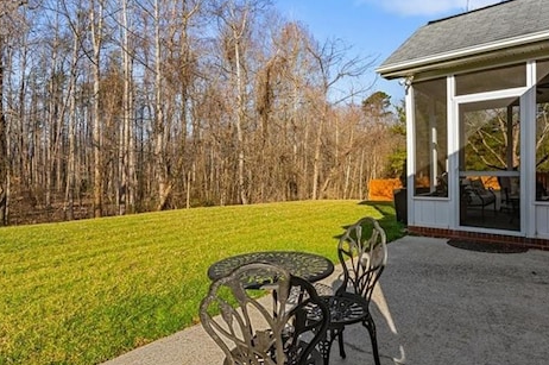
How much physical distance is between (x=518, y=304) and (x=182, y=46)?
1223 cm

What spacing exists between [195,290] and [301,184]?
38.9ft

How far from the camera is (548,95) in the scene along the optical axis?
219 inches

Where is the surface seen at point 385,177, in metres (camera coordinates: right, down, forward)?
(5.05, -0.22, 16.53)

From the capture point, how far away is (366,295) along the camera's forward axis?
220cm

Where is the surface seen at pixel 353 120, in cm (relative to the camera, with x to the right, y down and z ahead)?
(350, -275, 1609)

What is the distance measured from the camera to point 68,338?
2.69 metres

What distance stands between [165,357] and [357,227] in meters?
1.53

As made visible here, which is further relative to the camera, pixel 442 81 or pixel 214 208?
pixel 214 208

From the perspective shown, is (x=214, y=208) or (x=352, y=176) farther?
(x=352, y=176)

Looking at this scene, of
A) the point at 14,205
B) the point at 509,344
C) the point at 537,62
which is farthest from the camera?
the point at 14,205

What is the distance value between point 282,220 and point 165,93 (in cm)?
689

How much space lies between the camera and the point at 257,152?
45.7ft

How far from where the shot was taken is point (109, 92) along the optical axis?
1318cm

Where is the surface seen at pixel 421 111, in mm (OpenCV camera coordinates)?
(2521, -1228, 6224)

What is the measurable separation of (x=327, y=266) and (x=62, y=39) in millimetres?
15239

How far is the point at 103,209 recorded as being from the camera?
40.6 ft

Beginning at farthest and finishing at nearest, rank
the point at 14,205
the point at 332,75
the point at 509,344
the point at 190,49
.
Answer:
1. the point at 332,75
2. the point at 190,49
3. the point at 14,205
4. the point at 509,344

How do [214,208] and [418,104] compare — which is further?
[214,208]

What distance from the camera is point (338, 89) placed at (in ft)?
51.4

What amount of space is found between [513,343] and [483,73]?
4255mm

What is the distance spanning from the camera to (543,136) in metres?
5.50

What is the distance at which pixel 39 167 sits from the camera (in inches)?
621
